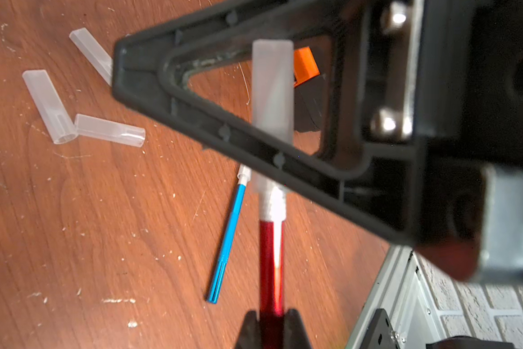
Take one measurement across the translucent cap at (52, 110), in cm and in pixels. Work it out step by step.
Real size ≈ 4.2 cm
Edges: (33, 70), (67, 141)
Size in pixels = sqrt((67 - 33)^2 + (141 - 70)^2) = 79 px
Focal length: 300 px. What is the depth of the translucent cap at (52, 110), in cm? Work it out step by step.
Distance = focal length * real size / size in pixels = 300 * 4.2 / 79 = 15.9 cm
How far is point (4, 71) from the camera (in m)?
0.166
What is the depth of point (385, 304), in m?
0.435
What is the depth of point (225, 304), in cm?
23.1
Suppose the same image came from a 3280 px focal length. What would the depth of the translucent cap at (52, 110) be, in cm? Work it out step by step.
Distance = focal length * real size / size in pixels = 3280 * 4.2 / 79 = 174.4 cm
